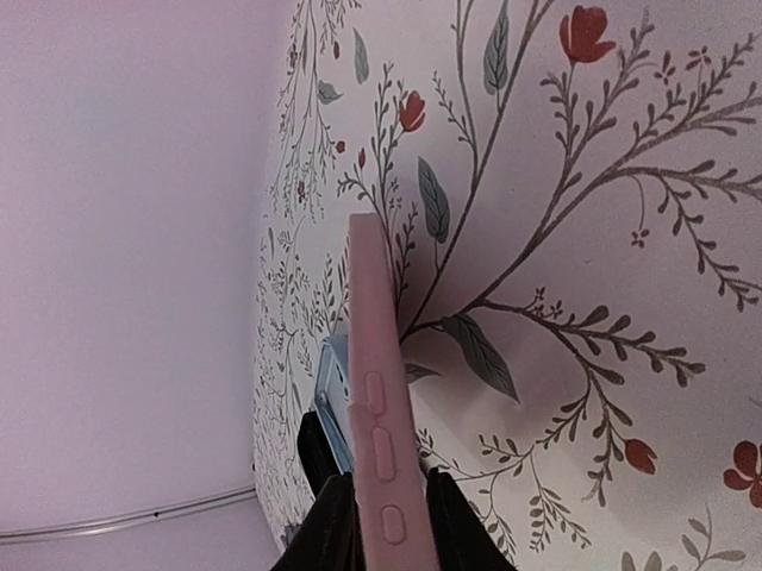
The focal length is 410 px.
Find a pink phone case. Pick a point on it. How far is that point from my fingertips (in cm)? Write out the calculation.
Where the fingertips would meet: at (388, 490), depth ~ 9.3 cm
Pink phone case: at (398, 540), depth ~ 5.9 cm
Forward = object depth - fingertip depth = 5.9 - 9.3 = -3.4 cm
Right of the fingertips ~ 0.1 cm
Down from the fingertips ~ -0.9 cm
Distance = sqrt(forward**2 + right**2 + down**2) = sqrt((-3.4)**2 + 0.1**2 + (-0.9)**2) = 3.5 cm
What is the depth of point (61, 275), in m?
0.306
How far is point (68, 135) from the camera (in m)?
0.231
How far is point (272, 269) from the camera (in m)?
0.340
